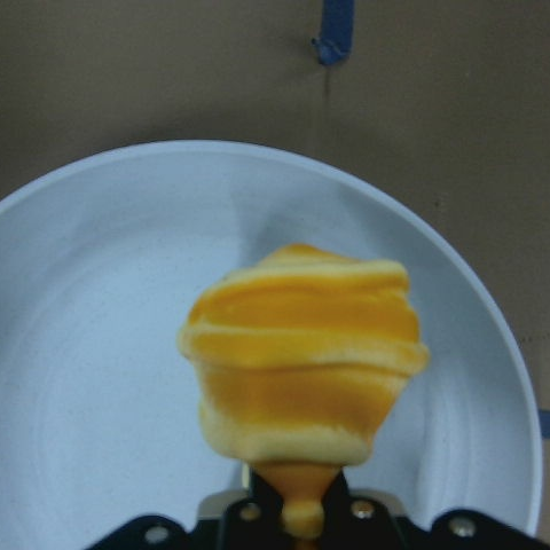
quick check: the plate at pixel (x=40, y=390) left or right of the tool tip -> left
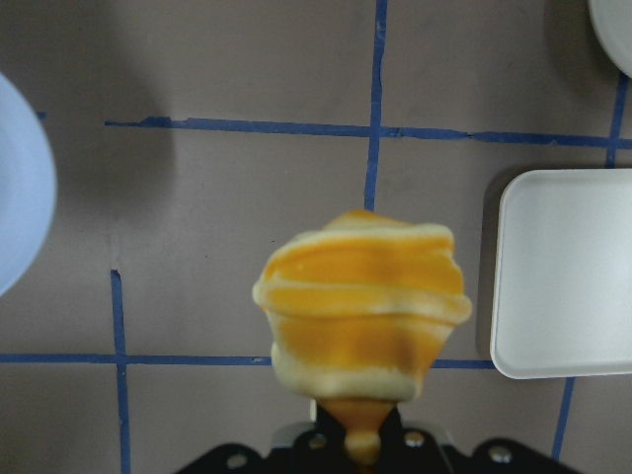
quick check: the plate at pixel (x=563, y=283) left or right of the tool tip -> right
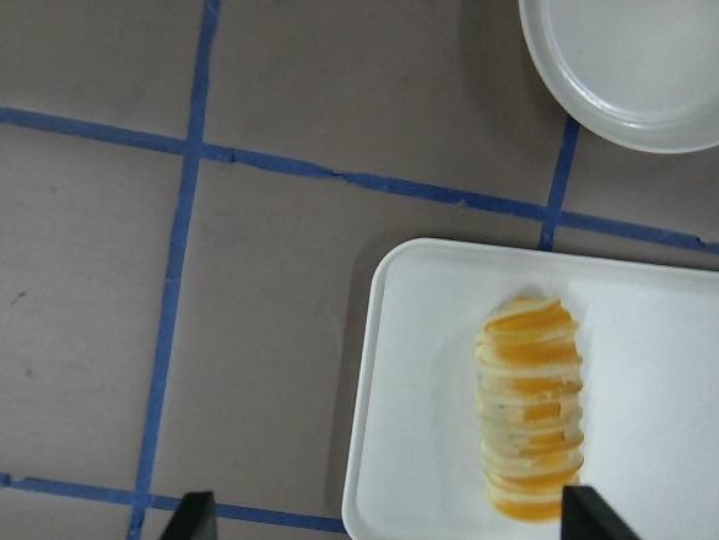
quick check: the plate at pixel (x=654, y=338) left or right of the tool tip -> right
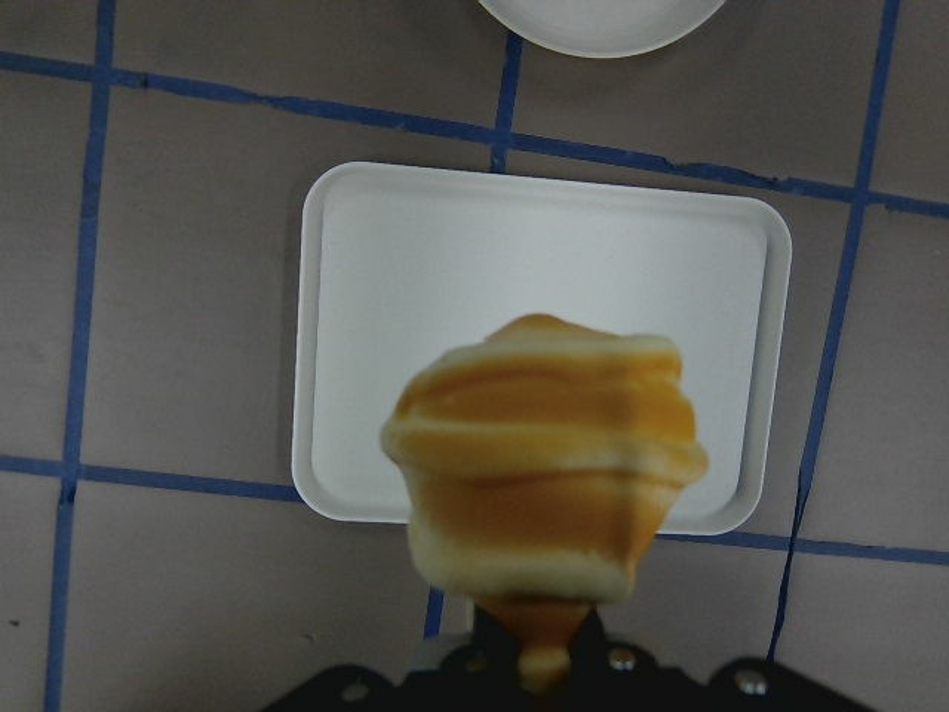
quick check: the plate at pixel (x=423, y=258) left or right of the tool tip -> left
